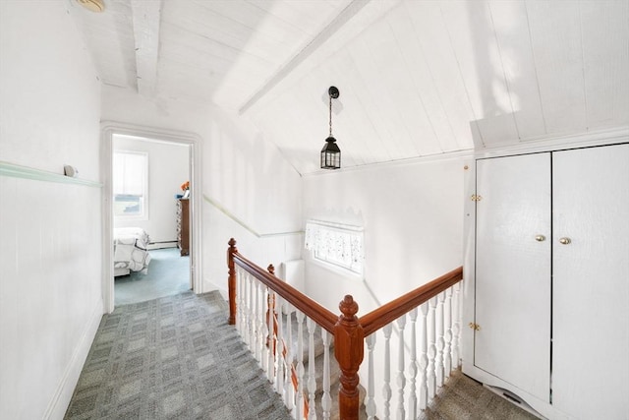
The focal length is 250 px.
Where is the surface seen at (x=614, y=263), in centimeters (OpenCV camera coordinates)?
(163, 29, 134)

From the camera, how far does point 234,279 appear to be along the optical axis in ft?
8.27

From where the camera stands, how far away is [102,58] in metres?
2.26

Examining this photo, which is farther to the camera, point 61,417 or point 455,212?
point 455,212

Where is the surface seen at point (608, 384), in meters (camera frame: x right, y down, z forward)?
(1.62, 0.96, 1.36)

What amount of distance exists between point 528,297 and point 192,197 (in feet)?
11.2

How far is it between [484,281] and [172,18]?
2.93 metres

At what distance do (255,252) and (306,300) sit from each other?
2.48m

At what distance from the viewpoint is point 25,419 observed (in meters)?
1.06

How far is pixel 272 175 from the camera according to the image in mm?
3877

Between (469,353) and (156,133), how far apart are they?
3.81 metres

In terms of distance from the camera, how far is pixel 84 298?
2014 millimetres

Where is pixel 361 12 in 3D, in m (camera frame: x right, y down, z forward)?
(0.29, -1.22, 1.53)

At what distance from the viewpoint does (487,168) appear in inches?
71.7

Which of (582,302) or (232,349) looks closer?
(582,302)

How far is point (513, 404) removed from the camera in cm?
166

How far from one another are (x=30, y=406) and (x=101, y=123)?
8.50ft

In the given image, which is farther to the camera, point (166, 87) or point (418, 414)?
point (166, 87)

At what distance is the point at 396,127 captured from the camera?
7.48ft

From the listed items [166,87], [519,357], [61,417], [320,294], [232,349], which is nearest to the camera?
[61,417]

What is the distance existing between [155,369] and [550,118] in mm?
3165

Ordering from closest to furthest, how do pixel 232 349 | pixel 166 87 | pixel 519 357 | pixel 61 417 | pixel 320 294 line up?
1. pixel 61 417
2. pixel 519 357
3. pixel 232 349
4. pixel 166 87
5. pixel 320 294

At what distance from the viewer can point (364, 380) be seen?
312cm
